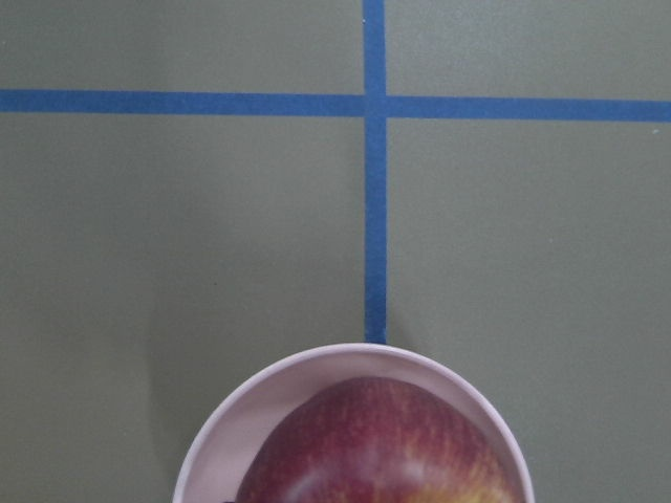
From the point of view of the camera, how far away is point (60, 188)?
211 millimetres

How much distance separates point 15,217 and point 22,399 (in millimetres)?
79

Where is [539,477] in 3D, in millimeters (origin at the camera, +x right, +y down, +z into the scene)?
(93, 102, 220)

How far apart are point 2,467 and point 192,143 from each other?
0.535 ft

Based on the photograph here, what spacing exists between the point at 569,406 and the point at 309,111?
0.582 ft

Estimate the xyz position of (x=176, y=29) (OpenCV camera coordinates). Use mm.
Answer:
(-70, -98, 214)

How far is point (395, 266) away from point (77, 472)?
6.51 inches

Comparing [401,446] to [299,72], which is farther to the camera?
[299,72]

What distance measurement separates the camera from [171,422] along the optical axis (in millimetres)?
212

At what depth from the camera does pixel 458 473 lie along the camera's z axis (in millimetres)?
147

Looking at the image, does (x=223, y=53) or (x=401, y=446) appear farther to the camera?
(x=223, y=53)

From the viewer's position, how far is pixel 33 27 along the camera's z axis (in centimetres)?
21.1

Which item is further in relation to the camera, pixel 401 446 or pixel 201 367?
pixel 201 367

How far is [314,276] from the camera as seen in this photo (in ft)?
0.708

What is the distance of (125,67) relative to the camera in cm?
21.3

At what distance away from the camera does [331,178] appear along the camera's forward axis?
216mm

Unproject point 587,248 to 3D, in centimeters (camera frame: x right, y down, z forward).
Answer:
(11.5, -0.2, 22.2)

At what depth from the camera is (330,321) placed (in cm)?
21.6

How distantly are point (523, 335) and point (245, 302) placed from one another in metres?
0.126

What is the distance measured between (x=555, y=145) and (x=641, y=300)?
82 mm

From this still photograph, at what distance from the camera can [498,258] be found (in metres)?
0.220
